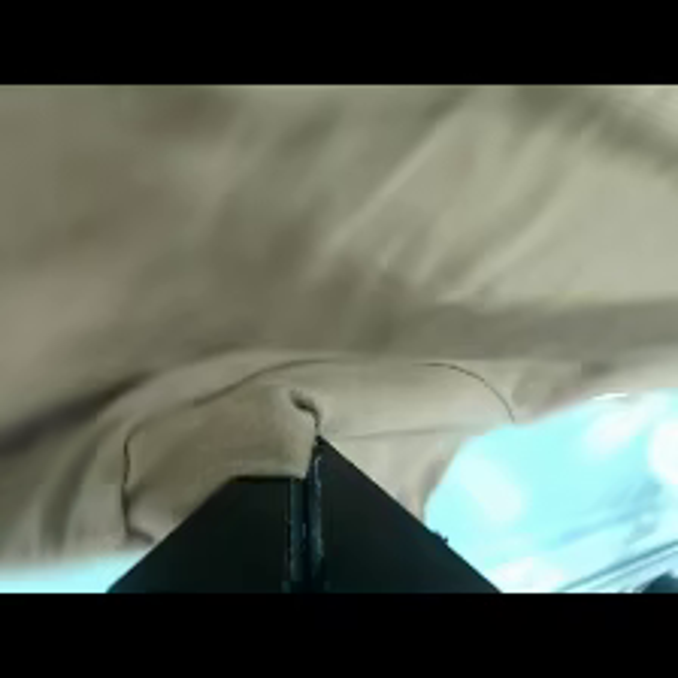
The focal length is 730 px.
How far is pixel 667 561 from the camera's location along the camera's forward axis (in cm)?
65.5
